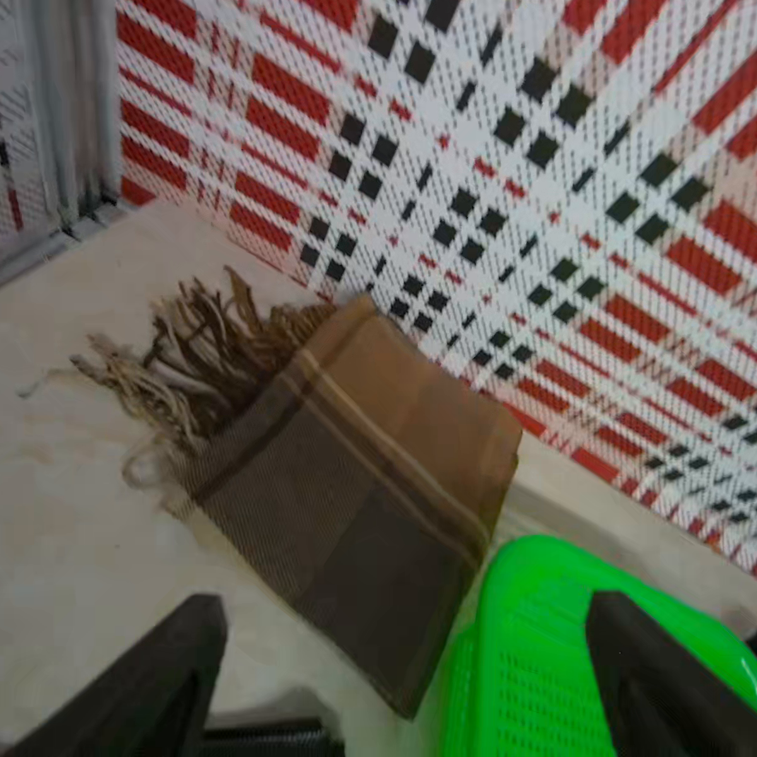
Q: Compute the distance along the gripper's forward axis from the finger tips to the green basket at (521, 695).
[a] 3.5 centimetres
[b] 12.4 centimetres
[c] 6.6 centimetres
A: [b] 12.4 centimetres
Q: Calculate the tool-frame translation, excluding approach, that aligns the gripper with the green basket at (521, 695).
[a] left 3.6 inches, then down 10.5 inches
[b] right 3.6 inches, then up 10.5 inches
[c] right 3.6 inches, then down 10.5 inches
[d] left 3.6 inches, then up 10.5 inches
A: [c] right 3.6 inches, then down 10.5 inches
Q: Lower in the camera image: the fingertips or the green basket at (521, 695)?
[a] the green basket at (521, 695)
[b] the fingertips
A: [a] the green basket at (521, 695)
